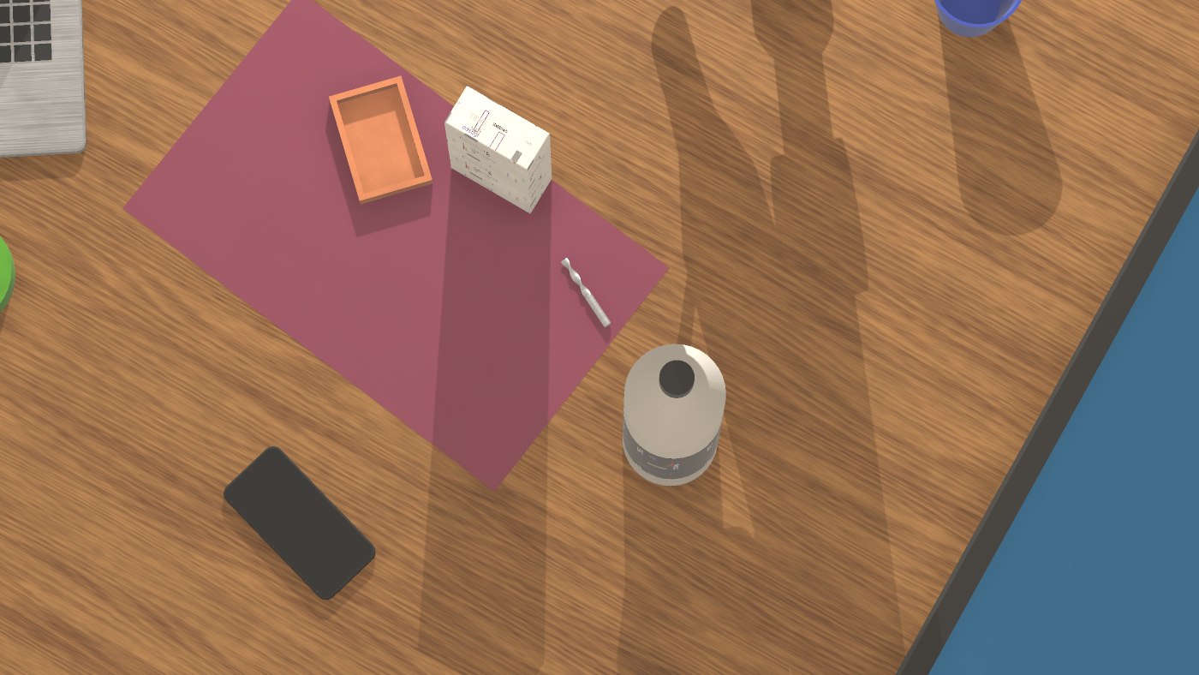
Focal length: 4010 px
**Question:** Before I go further, how long is the phone (feet)?
**Answer:** 0.5 feet

**Question:** Grasp planning: width of the phone?
a) 0.2 feet
b) 0.1 feet
c) 0.5 feet
d) 1.0 feet
**Answer:** a

**Question:** How far is the tray from me, looking through this camera?
a) 18.4 feet
b) 12.3 feet
c) 8.2 feet
d) 27.5 feet
**Answer:** b

**Question:** So how long's the tray?
a) 0.6 feet
b) 0.4 feet
c) 1.0 feet
**Answer:** b

**Question:** Teleop here, how wide is the tray so I can set the jaws (feet)?
**Answer:** 0.2 feet

